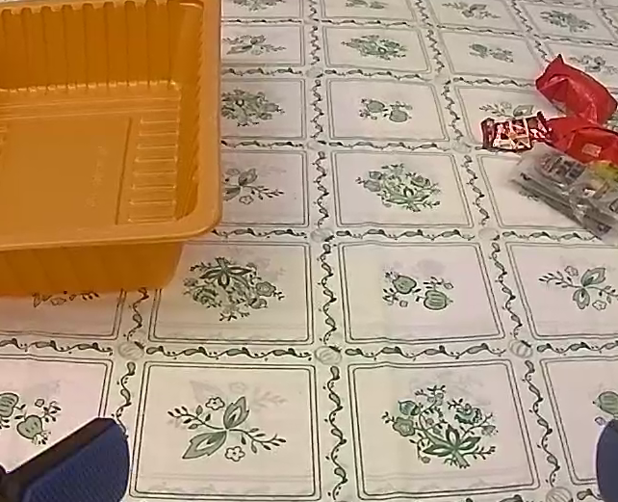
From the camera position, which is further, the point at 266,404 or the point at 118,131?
the point at 118,131

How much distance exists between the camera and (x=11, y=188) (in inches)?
17.32

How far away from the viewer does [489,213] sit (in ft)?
1.453

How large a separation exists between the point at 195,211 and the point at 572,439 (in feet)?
0.696

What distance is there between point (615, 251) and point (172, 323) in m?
0.272

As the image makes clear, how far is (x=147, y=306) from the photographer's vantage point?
0.378 meters

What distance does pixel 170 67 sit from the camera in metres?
0.528

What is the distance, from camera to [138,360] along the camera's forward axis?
0.352m

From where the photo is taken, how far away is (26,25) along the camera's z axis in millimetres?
498

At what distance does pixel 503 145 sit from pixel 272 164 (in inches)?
6.43

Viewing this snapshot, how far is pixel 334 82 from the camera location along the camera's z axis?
21.34 inches

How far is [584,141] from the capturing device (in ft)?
1.572

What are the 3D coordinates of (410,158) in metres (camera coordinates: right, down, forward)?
(0.068, -0.063, 0.479)

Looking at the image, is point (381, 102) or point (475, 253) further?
point (381, 102)

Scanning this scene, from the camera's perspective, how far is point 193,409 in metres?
0.334

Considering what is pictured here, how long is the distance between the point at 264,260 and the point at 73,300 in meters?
0.109

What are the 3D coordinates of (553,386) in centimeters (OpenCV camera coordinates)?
(12.4, 7.0, 34.8)

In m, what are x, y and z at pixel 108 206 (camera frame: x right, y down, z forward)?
(-0.124, -0.027, 0.431)

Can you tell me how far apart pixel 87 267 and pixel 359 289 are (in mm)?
147

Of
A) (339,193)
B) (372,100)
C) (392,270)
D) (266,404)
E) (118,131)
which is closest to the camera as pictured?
(266,404)

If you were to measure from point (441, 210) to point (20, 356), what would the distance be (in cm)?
26.3

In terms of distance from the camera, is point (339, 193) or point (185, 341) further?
point (339, 193)

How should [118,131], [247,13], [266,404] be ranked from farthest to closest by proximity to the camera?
[247,13] → [118,131] → [266,404]
